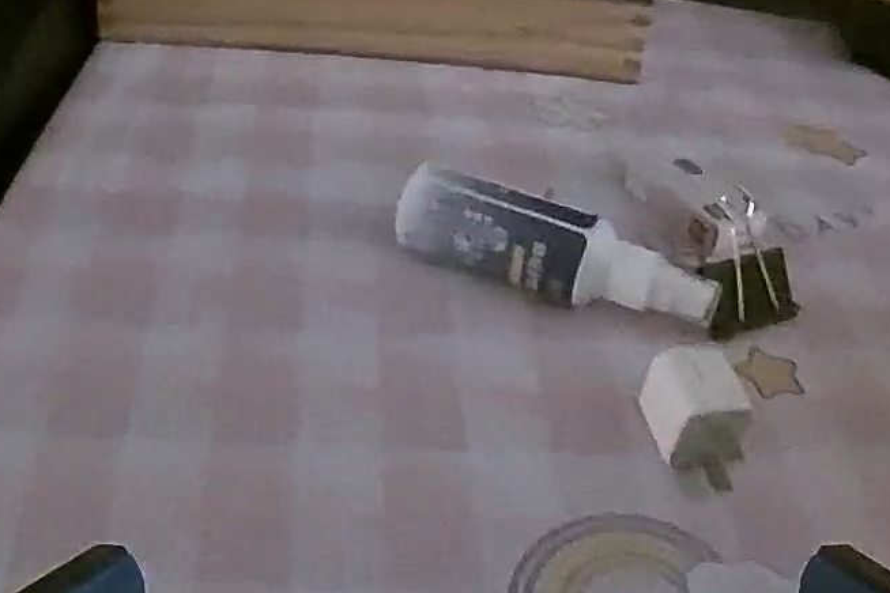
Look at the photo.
[request] Panning a tight window horizontally from the black binder clip toward the small bottle at (554, 252): is that a pan to the right or left?
[reply] left
[request] Suppose the black binder clip stays put and the small bottle at (554, 252) gets nudged toward it. Seen from the camera, does the small bottle at (554, 252) slide right or left?
[reply] right
